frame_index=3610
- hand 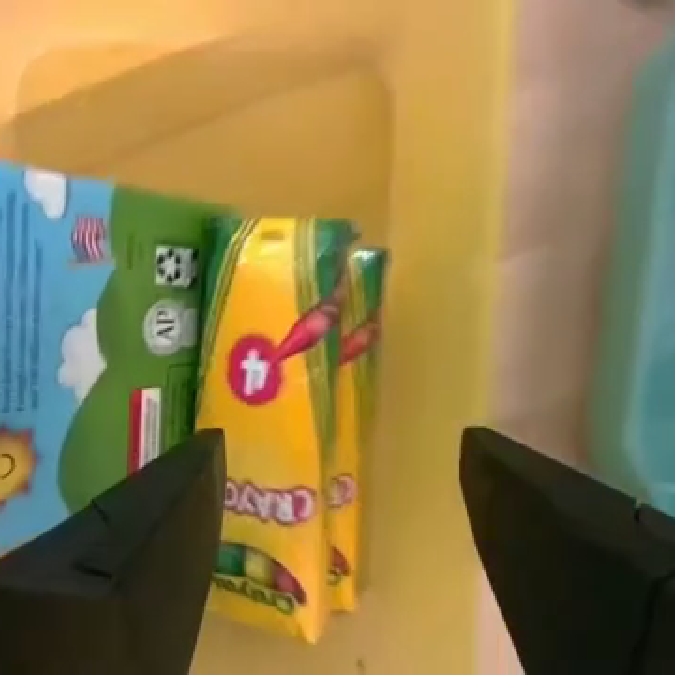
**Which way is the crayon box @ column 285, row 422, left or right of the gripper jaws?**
The crayon box @ column 285, row 422? left.

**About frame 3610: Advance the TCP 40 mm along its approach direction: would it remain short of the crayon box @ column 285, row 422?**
no

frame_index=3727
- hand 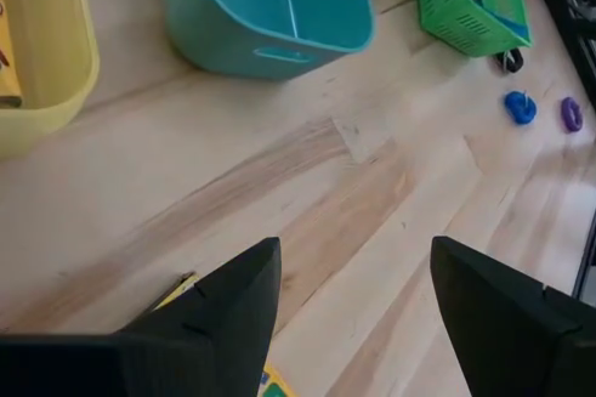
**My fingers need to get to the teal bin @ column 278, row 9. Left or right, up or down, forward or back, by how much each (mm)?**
To get to the teal bin @ column 278, row 9: 40 mm left, 74 mm up and 178 mm forward.

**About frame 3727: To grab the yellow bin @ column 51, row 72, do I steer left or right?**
Left, I think.

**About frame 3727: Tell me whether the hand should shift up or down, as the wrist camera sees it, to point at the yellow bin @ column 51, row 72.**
It's up.

